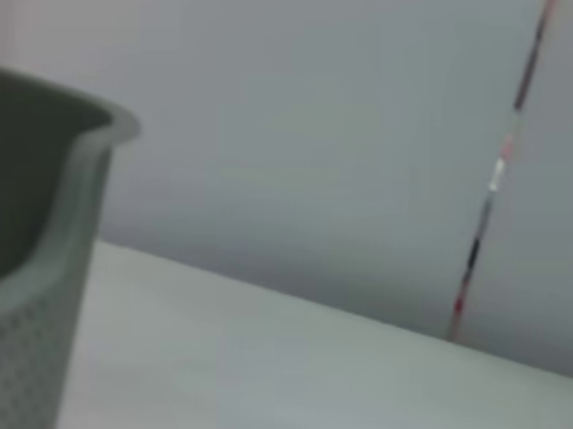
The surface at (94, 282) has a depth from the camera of 30.6 in.
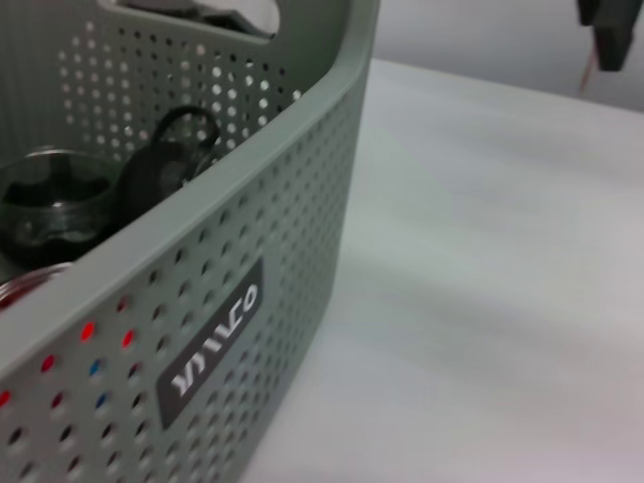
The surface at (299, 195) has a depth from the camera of 8.5 in.
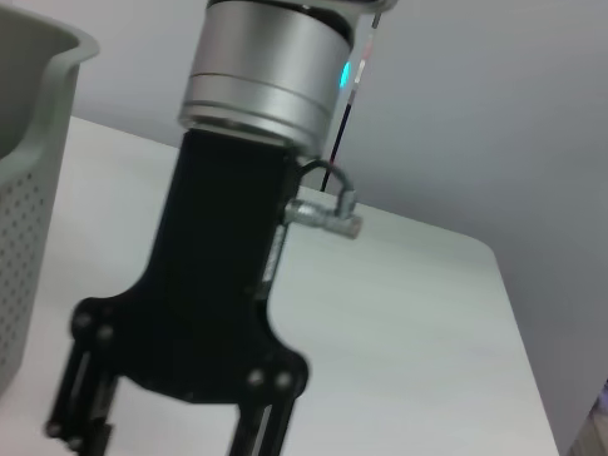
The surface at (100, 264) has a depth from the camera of 22.0 in.
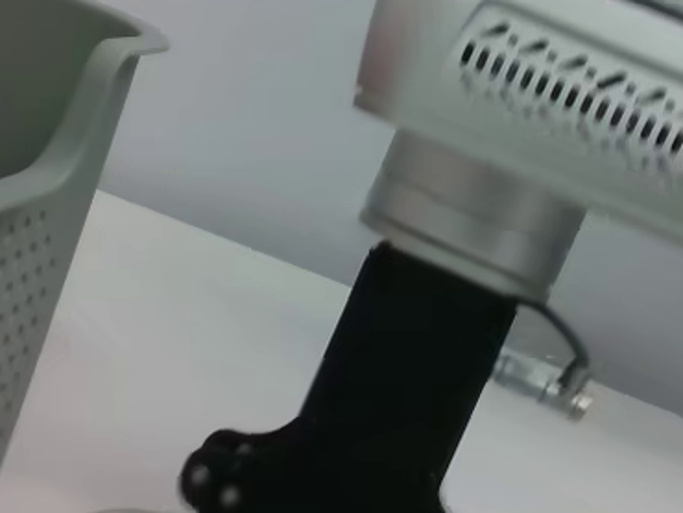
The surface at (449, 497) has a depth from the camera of 22.2 in.
